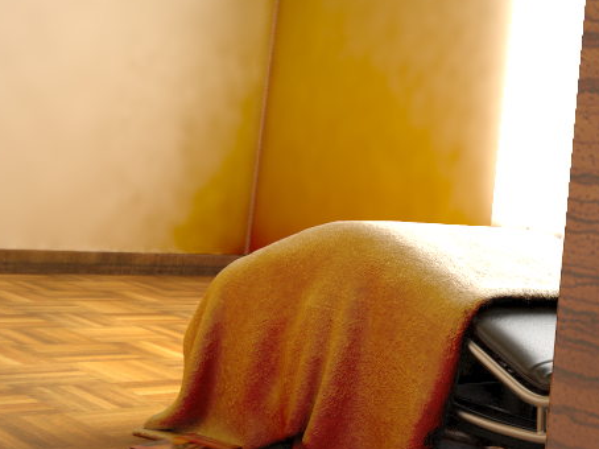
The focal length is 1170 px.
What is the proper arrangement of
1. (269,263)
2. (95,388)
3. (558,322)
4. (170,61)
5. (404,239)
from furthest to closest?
(170,61) → (95,388) → (269,263) → (404,239) → (558,322)

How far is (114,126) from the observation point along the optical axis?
17.7 ft

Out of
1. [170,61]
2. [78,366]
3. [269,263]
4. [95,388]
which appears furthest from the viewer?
[170,61]

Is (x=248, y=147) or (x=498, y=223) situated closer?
(x=498, y=223)

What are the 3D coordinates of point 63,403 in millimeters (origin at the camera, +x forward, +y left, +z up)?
(2896, 540, -403)

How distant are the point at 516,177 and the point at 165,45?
1.93 metres

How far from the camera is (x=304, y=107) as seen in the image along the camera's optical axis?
5.62 metres

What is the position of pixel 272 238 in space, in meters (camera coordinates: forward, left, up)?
(5.76, 0.13, -0.06)

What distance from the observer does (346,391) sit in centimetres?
227

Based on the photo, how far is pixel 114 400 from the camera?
9.73 ft

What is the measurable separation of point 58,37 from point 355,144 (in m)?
1.39

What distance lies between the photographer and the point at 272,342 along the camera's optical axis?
2506 mm

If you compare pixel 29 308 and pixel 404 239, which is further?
pixel 29 308

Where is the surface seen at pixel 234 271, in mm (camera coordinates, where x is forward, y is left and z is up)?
(2625, 140, -98)

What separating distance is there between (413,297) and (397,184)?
292cm

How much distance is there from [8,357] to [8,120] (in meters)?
1.93

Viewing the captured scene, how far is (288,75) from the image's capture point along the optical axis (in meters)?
5.73

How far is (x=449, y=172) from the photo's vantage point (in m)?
4.83

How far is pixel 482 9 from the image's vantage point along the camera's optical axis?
4710 millimetres

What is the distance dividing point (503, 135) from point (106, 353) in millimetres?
1771

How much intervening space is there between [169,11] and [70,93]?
618mm

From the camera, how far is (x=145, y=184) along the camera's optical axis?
217 inches

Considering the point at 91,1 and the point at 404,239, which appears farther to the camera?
the point at 91,1
